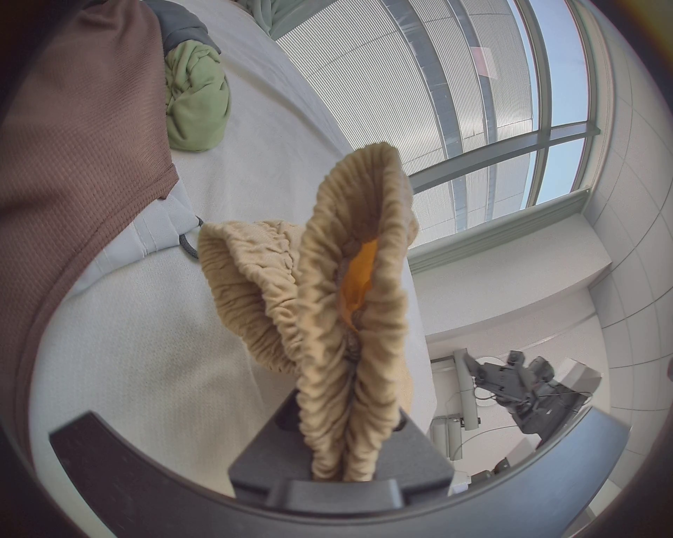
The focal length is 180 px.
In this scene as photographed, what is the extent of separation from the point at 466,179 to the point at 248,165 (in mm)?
1755

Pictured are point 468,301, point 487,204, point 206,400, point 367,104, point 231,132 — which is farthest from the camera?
point 468,301

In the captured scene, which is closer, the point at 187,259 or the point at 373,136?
the point at 187,259

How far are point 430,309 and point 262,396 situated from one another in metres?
2.15

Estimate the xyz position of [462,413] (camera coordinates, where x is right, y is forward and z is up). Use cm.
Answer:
(161.9, 161.7, -184.0)

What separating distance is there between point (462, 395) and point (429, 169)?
2562 millimetres

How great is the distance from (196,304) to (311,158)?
1.085 ft

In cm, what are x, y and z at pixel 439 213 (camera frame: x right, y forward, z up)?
(99.0, 154.9, 53.5)

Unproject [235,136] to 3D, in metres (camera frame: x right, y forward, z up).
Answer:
(-0.113, 0.161, 0.151)

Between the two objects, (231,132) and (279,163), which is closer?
(231,132)

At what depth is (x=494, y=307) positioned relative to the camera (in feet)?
4.99

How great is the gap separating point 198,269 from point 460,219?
208.6 cm

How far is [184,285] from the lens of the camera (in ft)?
0.31

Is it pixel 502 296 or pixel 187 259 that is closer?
pixel 187 259

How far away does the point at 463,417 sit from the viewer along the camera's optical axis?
5.137ft

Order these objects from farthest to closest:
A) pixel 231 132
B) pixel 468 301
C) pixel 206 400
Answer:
pixel 468 301 → pixel 231 132 → pixel 206 400

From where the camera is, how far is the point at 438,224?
65.98 inches

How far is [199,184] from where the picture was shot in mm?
118

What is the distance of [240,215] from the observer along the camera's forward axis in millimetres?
150

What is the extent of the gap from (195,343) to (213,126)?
175 mm

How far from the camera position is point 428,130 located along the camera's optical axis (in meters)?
0.97

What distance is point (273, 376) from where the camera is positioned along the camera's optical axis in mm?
128

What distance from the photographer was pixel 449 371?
78.91 inches
